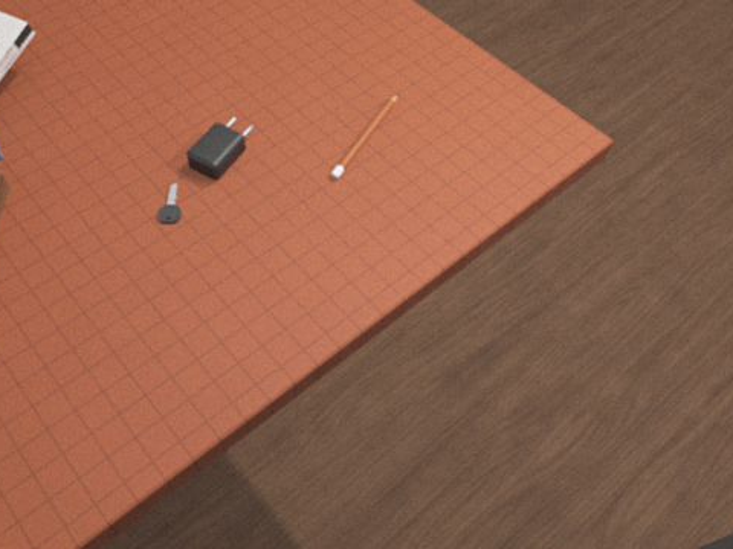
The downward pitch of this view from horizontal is 57 deg.
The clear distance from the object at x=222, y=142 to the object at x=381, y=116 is 82mm.
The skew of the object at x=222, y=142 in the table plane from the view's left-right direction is 61 deg.
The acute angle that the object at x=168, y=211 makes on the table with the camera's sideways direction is 90 deg.
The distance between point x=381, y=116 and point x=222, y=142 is 152mm.
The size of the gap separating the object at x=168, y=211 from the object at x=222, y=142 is 20mm.
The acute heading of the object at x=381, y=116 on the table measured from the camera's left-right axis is 61 deg.
